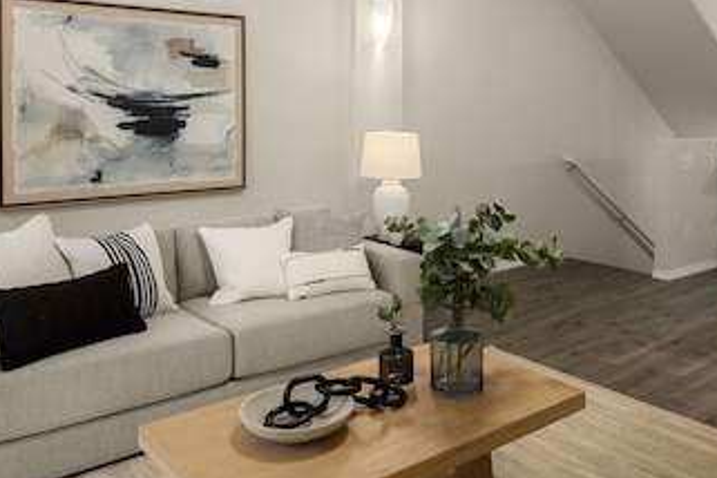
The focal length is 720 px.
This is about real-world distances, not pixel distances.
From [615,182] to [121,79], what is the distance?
15.1 ft

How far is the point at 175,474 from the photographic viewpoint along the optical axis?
6.32 feet

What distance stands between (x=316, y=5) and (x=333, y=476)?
349 centimetres

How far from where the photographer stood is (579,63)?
20.9 ft

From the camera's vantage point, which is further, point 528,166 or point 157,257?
point 528,166

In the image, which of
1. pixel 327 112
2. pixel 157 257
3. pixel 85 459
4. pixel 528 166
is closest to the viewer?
pixel 85 459

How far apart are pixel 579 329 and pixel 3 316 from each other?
316cm

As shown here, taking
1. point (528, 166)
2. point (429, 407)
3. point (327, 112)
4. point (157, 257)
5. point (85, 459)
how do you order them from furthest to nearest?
point (528, 166) > point (327, 112) > point (157, 257) > point (85, 459) > point (429, 407)

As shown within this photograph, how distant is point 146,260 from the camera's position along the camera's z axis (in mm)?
3331

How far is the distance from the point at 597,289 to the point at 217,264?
310 centimetres

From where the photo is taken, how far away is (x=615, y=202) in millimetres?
6562

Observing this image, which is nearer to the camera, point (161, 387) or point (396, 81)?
point (161, 387)

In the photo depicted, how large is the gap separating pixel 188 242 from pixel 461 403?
1.93m

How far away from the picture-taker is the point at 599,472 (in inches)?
105

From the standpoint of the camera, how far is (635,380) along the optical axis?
3548 mm

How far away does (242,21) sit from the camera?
14.1 ft

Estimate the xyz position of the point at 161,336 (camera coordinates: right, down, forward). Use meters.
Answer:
(-0.78, 0.38, 3.01)

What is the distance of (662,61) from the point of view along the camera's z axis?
629cm

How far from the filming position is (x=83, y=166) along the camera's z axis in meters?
3.90

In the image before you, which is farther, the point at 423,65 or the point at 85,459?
the point at 423,65

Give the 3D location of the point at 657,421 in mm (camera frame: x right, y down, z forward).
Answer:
(1299, 783, 3057)

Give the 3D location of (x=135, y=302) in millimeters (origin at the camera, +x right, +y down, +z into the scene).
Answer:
(-925, 258, 3126)

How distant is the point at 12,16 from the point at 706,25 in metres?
4.97
